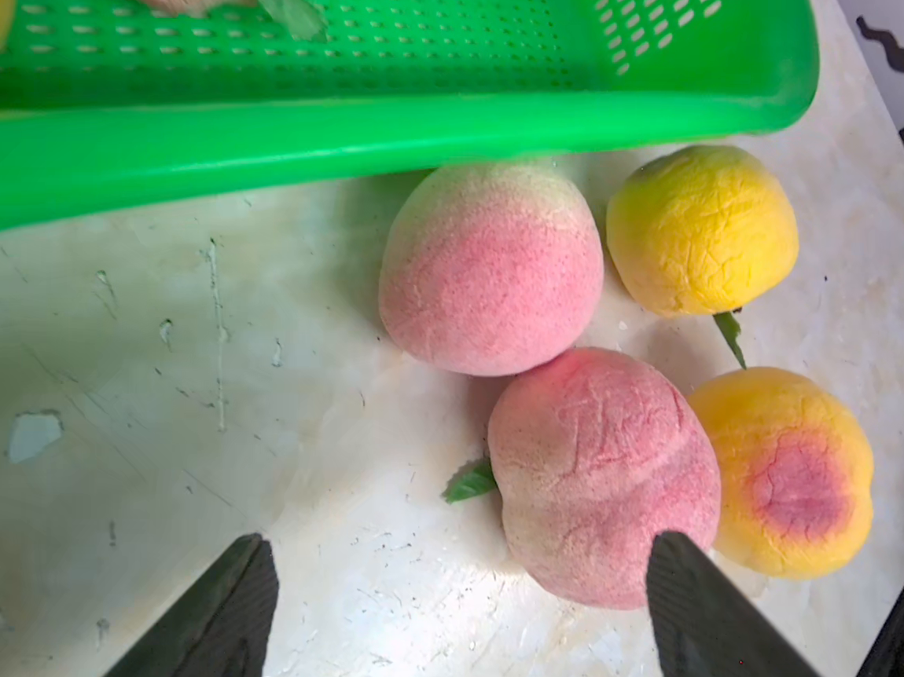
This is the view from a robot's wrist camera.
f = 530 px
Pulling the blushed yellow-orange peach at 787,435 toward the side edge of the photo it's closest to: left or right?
Right
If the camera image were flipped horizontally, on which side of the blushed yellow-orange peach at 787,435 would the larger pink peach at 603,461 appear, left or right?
Right
